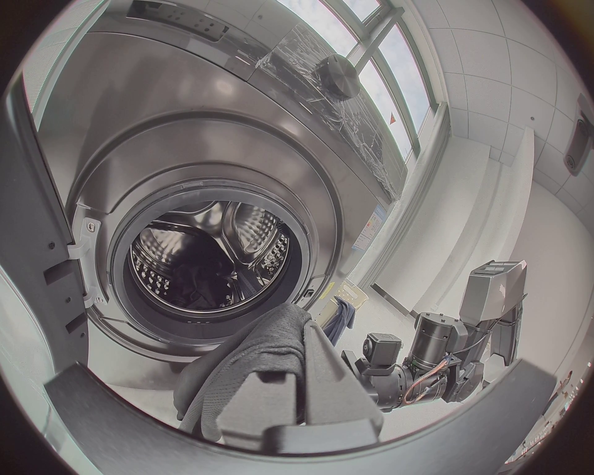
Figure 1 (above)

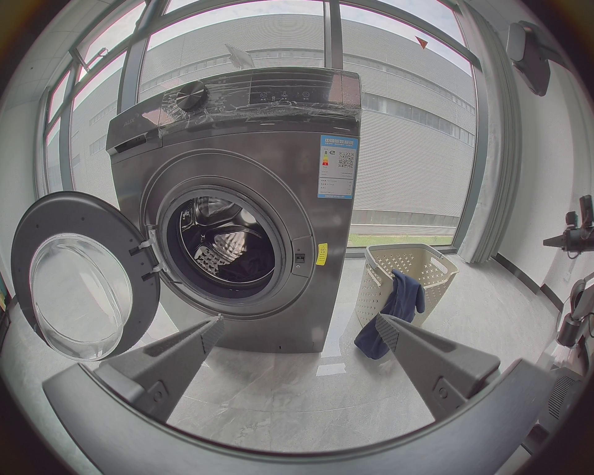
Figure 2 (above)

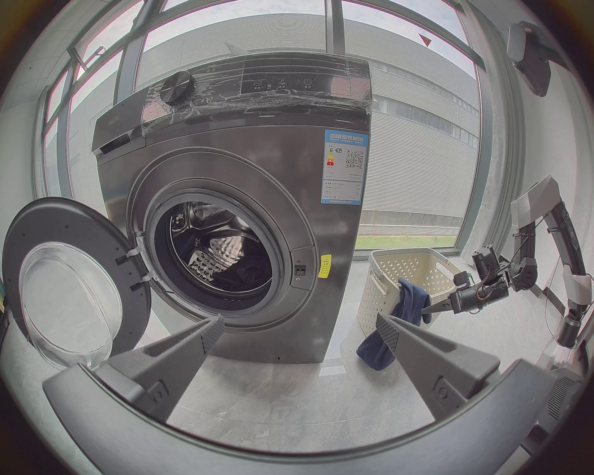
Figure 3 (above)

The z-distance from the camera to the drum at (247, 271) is 18.3 inches.
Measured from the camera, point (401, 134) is 33.7 inches away.
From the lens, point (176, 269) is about 14.7 inches away.
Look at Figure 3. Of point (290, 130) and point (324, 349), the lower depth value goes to point (290, 130).
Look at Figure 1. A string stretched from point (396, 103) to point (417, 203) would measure 51.6 inches.
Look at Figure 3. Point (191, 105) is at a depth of 6.6 inches.
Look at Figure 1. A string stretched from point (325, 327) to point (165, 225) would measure 26.4 inches.
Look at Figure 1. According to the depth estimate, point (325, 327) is 23.6 inches from the camera.
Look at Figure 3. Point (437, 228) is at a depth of 46.5 inches.
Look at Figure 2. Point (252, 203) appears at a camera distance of 11.7 inches.
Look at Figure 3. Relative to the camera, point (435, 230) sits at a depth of 46.9 inches.
